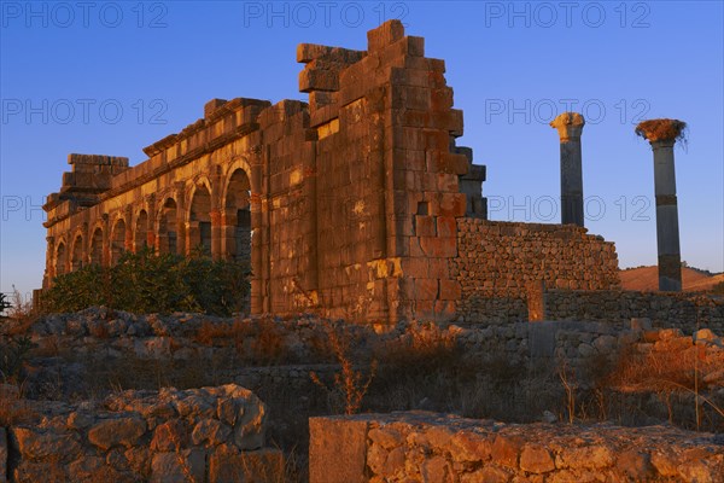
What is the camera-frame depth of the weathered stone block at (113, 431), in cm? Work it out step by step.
Opposite edges: (87, 437), (146, 429)
Real size parallel to the image plane ≈ 38.0 cm
Size in pixels = √((146 − 87)² + (437 − 429)²) = 60 px
Focal length ≈ 910 px
Depth = focal length × real size / size in pixels = 910 × 38.0 / 60 = 576.3 cm
